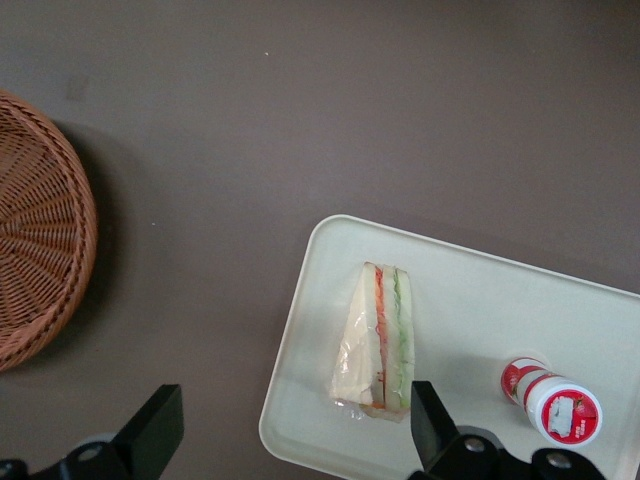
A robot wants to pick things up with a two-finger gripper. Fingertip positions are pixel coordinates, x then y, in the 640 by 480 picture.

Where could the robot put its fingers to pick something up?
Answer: [[523, 433], [573, 367]]

